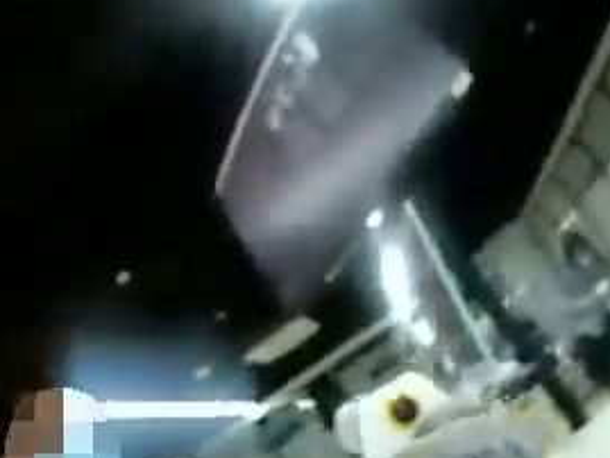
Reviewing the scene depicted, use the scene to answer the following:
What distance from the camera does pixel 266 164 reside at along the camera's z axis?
887 millimetres

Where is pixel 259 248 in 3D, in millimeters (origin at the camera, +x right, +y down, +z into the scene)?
(-93, 37, 982)

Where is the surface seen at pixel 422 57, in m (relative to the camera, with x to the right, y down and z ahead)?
(0.137, -0.219, 0.574)

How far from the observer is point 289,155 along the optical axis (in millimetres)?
826

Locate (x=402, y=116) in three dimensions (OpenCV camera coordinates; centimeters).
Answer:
(12.3, -15.0, 62.0)

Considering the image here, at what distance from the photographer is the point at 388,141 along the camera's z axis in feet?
2.130

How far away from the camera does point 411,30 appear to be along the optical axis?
57.7cm

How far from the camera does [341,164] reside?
0.731m

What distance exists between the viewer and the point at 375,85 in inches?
25.32

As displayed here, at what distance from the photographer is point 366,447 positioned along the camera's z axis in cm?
29.9

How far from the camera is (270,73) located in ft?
2.690

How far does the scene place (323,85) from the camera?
2.374ft
